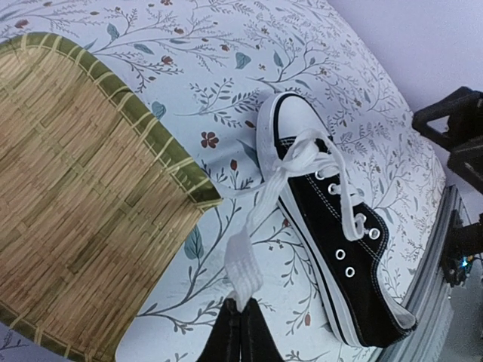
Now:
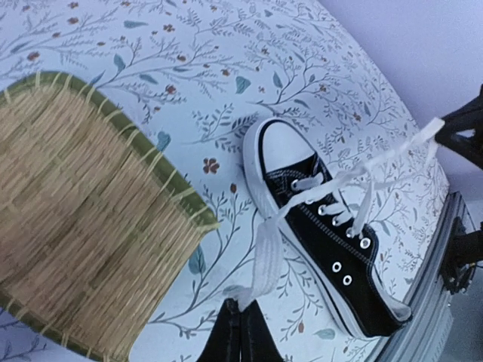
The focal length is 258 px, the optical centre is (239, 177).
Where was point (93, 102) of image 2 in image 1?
[83, 65]
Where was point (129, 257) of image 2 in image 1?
[116, 237]
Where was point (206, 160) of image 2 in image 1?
[204, 133]
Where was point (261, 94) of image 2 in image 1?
[262, 71]
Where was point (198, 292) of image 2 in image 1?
[195, 280]
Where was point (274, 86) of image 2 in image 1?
[274, 65]
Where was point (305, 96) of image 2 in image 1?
[306, 77]
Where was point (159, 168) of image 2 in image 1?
[154, 135]
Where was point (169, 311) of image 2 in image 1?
[162, 301]
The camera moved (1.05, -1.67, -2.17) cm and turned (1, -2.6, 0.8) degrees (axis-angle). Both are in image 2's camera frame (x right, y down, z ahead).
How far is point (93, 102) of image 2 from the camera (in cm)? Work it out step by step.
In image 1: (83, 65)
Lens distortion: too large to triangulate
Estimated depth ≈ 17.5 cm
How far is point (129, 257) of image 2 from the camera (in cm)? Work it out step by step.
In image 1: (116, 237)
Lens distortion: too large to triangulate
Estimated depth ≈ 15.7 cm
